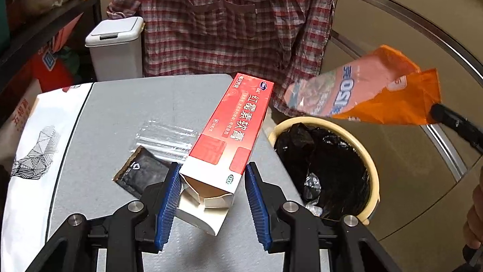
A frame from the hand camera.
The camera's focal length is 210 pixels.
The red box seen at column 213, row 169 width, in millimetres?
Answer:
Close to 33 mm.
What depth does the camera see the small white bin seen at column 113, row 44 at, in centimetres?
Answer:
The depth is 59.6 cm.
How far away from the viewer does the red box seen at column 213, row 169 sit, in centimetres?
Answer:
Close to 11.3 cm.
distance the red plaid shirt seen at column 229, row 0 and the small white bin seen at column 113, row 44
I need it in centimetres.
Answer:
Estimated: 47.2 cm.
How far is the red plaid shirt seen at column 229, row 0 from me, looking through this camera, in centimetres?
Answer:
Maybe 73.3 cm.
